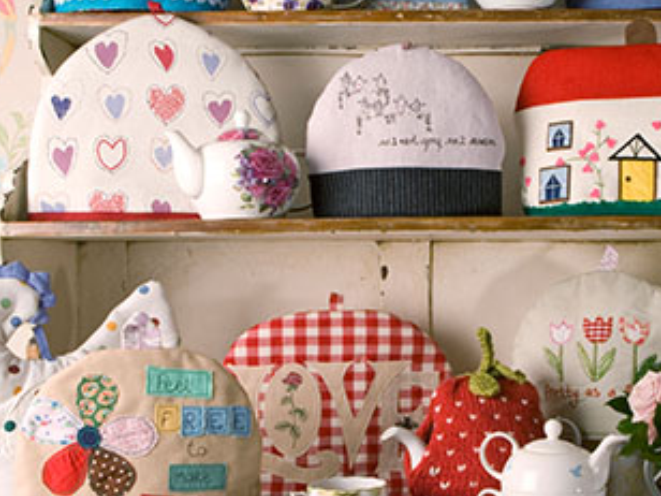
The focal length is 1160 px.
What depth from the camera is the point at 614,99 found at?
5.34ft

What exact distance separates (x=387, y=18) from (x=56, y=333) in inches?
28.9

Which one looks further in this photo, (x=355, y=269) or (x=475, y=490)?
(x=355, y=269)

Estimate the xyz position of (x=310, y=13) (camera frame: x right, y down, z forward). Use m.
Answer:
(-0.03, -0.34, 1.69)

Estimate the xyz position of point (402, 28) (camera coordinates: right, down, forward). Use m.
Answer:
(0.11, -0.33, 1.75)

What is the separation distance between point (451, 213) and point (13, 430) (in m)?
0.67

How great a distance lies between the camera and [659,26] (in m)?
1.76

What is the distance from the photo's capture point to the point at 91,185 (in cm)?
176

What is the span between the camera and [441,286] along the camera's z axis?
1923 mm

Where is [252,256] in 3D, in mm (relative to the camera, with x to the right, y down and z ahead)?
(-129, 14, 1962)

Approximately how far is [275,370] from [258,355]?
0.04 m

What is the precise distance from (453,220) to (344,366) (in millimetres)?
355

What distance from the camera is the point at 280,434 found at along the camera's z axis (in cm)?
184

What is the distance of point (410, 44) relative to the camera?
1.82m

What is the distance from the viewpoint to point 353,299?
194 cm

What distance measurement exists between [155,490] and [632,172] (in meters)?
0.78

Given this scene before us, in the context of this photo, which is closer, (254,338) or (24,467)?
(24,467)

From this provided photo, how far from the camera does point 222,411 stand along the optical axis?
160 centimetres

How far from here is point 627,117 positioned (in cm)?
162

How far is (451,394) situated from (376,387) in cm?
20
